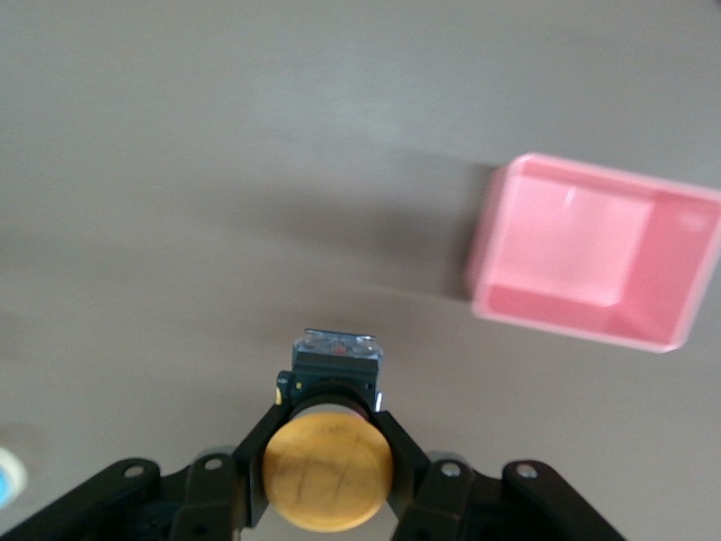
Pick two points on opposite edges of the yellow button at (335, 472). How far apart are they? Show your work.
Physical span ≈ 3.6 cm
Opposite edges: (264, 472), (391, 472)
Apparent span = 391 - 264 = 127 px
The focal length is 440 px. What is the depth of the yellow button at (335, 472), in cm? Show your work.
Depth = focal length × physical span / apparent span = 440 × 3.6 / 127 = 12.5 cm
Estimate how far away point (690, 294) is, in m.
0.29
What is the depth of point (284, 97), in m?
0.33
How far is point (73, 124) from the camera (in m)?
0.33
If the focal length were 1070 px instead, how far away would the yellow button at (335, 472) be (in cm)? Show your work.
Depth = focal length × physical span / apparent span = 1070 × 3.6 / 127 = 30.3 cm
